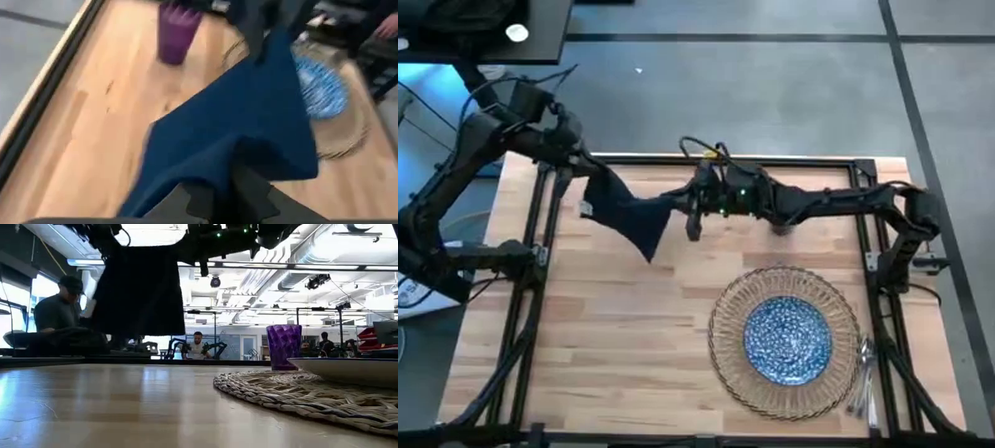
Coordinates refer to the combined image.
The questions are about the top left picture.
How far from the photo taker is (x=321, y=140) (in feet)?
1.813

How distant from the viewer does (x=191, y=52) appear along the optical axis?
2.097ft

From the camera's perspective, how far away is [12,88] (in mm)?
1418

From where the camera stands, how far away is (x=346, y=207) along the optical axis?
1.542ft

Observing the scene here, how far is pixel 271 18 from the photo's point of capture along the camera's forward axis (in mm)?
233

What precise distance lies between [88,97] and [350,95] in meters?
0.634

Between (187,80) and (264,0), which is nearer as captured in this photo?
(264,0)

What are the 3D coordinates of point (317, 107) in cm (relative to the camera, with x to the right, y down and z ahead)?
(26.7, -1.1, 58.9)

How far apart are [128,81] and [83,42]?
15.0 cm

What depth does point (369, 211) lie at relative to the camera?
475mm

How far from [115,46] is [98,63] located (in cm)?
6.9

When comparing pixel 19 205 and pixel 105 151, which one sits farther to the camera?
pixel 105 151

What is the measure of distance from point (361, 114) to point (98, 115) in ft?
1.996

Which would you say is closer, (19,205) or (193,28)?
(19,205)

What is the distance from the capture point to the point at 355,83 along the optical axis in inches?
28.33

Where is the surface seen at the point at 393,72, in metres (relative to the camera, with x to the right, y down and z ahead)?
(0.632, -0.128, 0.849)

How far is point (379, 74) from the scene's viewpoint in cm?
85.2
